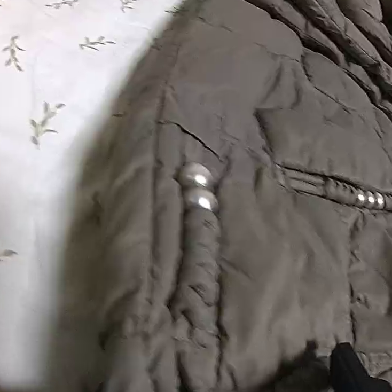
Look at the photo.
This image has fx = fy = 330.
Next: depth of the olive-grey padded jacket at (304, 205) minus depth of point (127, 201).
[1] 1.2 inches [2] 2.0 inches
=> 1
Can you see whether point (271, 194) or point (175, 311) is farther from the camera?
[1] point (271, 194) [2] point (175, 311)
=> 1
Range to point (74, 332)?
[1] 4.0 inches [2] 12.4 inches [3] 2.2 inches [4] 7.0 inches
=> 1
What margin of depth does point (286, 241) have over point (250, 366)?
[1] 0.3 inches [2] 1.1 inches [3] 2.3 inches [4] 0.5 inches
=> 2
